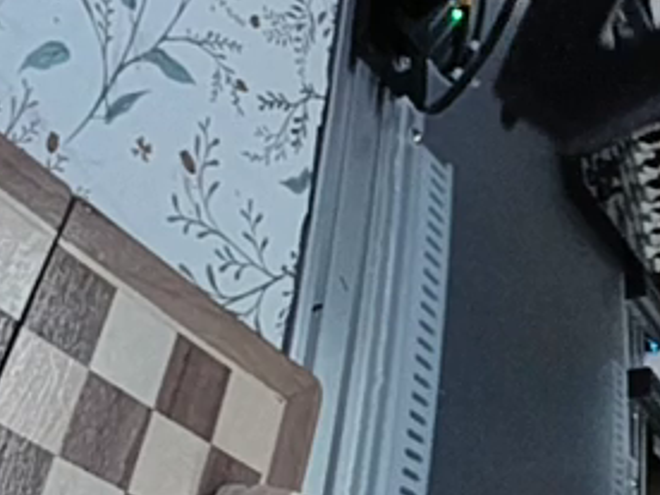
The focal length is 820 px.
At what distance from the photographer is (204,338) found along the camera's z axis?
0.965 feet

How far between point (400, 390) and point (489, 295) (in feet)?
0.465

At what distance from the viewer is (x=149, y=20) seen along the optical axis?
343mm

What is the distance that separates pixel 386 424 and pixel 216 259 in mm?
139

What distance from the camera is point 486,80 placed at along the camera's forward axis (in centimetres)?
63.2

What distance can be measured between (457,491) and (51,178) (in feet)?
1.050

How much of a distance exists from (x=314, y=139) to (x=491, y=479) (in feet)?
0.812

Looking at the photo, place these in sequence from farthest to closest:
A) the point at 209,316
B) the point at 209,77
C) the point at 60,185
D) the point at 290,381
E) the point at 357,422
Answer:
the point at 357,422 → the point at 209,77 → the point at 290,381 → the point at 209,316 → the point at 60,185

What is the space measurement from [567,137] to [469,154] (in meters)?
0.485

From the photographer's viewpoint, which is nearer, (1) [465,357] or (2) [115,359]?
(2) [115,359]

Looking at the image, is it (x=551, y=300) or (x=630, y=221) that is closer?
(x=551, y=300)

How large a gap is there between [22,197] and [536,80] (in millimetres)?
185

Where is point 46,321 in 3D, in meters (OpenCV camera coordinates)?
(-0.087, 0.023, 0.240)

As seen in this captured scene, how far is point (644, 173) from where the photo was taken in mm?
938

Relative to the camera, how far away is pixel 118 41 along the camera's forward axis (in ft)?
1.065

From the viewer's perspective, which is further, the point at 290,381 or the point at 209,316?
the point at 290,381

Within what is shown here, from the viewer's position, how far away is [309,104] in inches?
16.90

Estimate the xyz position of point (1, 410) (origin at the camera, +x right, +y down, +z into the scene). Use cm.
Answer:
(-9.4, 4.8, 22.0)

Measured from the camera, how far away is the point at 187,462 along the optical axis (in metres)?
0.275

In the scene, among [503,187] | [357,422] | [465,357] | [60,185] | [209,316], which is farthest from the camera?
[503,187]

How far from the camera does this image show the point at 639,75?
0.098 m

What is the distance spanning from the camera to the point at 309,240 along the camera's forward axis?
1.321 ft

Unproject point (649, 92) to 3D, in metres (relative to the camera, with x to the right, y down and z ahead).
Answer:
(0.041, -0.019, 0.097)
